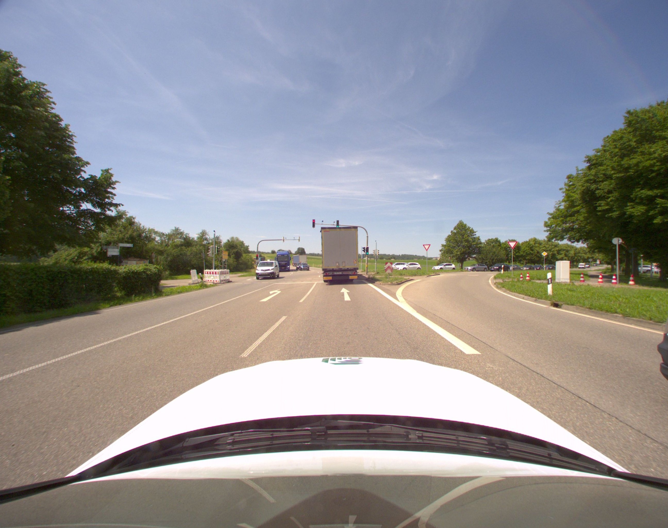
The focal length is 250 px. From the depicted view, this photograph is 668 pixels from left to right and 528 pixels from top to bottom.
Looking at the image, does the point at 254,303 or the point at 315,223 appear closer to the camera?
the point at 254,303

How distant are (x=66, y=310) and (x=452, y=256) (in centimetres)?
5768

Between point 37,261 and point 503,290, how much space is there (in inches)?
794

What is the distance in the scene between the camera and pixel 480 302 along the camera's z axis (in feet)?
32.2

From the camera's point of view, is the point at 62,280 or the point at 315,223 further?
the point at 315,223

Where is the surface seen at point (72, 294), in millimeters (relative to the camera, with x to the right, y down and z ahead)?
(-10238, 1213, 9600)

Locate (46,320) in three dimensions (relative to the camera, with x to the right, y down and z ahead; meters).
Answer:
(-8.85, 1.73, 7.57)

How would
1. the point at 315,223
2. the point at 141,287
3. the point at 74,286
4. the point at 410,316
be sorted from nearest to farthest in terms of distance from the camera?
the point at 410,316
the point at 74,286
the point at 141,287
the point at 315,223

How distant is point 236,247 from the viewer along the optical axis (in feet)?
182

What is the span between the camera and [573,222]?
87.8 feet

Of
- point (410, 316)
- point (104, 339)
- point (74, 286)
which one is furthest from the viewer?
point (74, 286)

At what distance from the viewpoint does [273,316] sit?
7.22m

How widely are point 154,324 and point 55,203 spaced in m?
14.6

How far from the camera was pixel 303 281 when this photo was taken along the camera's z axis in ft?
69.9

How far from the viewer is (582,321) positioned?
639 cm

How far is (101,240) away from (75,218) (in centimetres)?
278

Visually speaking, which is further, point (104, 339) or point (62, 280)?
point (62, 280)

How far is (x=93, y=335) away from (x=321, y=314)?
525 cm

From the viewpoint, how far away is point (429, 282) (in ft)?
59.5

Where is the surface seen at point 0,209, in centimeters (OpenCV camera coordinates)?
(-1219, -188, 902)

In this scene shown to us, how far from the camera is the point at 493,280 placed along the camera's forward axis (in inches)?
875

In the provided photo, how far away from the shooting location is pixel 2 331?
616 cm

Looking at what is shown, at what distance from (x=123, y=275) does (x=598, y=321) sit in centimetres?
1747
